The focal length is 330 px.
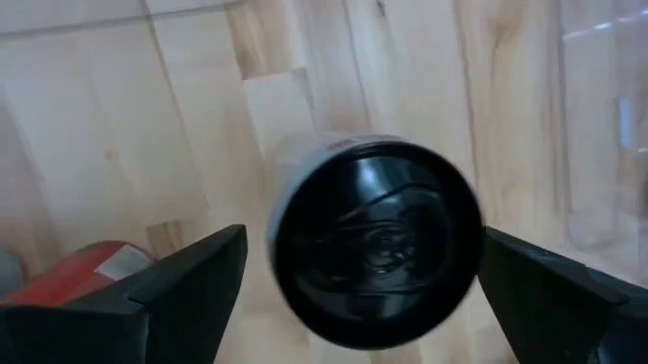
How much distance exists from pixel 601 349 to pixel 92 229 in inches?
10.21

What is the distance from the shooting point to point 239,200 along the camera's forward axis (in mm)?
230

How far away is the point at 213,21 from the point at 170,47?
0.102 ft

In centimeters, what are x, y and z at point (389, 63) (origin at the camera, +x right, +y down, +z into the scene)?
(4.2, -8.5, 23.1)

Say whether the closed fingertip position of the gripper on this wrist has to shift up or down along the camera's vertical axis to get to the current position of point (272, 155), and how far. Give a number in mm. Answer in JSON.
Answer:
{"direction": "up", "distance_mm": 38}

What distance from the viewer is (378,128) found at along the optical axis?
0.237m

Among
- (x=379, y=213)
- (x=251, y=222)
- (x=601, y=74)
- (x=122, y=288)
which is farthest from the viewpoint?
(x=601, y=74)

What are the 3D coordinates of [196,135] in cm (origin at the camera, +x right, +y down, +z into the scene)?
(-8.8, -3.2, 21.7)

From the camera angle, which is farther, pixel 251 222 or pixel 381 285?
pixel 251 222

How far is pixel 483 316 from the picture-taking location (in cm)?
28.0

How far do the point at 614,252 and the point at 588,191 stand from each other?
0.066 meters

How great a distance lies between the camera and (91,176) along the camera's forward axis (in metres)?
0.211

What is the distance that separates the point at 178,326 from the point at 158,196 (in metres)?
0.175

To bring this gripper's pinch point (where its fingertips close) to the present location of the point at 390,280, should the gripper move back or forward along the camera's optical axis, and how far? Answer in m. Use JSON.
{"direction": "back", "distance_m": 0.022}

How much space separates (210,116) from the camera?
217mm

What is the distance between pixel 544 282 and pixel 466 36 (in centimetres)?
21.3

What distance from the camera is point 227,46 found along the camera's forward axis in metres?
0.211

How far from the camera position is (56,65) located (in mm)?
197

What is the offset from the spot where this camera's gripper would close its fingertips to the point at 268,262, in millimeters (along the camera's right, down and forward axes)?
(-55, 39, 131)

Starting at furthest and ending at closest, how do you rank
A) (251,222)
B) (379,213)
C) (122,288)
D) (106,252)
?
(251,222)
(106,252)
(379,213)
(122,288)

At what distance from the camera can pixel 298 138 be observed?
0.750 ft

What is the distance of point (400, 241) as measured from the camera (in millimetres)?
85

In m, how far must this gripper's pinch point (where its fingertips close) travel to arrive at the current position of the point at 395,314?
0.028

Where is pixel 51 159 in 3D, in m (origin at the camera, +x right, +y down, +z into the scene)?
(-0.175, -0.015, 0.205)

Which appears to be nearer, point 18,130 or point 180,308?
point 180,308

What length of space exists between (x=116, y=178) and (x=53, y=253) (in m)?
0.065
